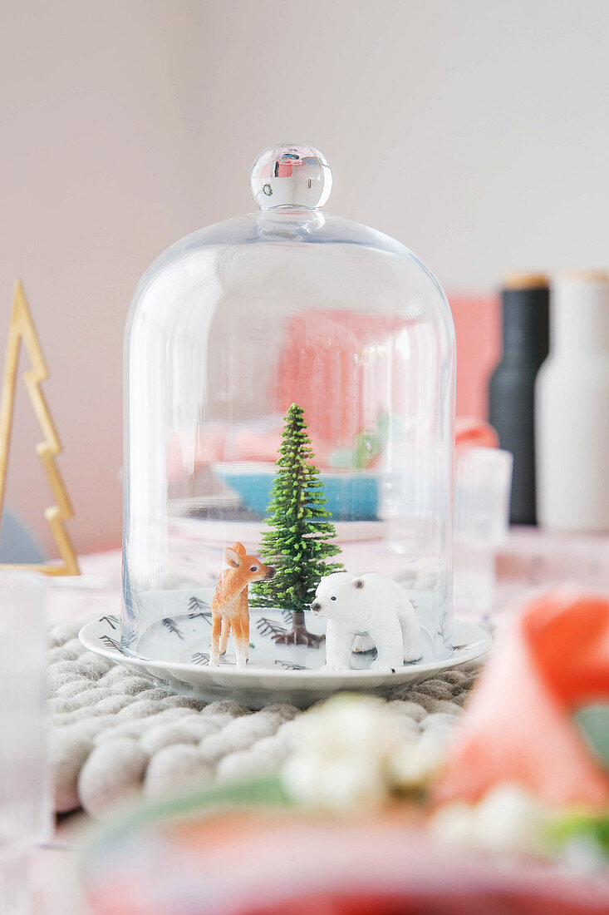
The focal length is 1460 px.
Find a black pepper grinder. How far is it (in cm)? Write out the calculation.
Position in the image: (519, 383)
Opposite edges: (516, 522), (523, 275)
Apparent size = sqrt((523 - 516)^2 + (522 - 275)^2) = 247 px
Real size: about 23.1 cm
Distance = focal length * real size / apparent size = 1460 * 23.1 / 247 = 136.5 cm
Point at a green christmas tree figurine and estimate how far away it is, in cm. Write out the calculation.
Position in the image: (297, 533)
Opposite edges: (294, 643), (297, 403)
Apparent size = sqrt((297 - 294)^2 + (643 - 403)^2) = 240 px
Real size: about 9.4 cm
Distance = focal length * real size / apparent size = 1460 * 9.4 / 240 = 57.2 cm
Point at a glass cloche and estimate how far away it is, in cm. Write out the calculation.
Position in the image: (290, 441)
Opposite edges: (287, 668), (290, 148)
Apparent size = sqrt((290 - 287)^2 + (668 - 148)^2) = 520 px
Real size: about 21.2 cm
Distance = focal length * real size / apparent size = 1460 * 21.2 / 520 = 59.5 cm
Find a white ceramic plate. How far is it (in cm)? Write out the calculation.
Position in the image: (276, 678)
Opposite edges: (82, 641), (481, 656)
Apparent size = sqrt((481 - 82)^2 + (656 - 641)^2) = 399 px
Real size: about 14.3 cm
Distance = focal length * real size / apparent size = 1460 * 14.3 / 399 = 52.3 cm
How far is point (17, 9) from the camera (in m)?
1.115
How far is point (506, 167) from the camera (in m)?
1.442
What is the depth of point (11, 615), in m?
0.439
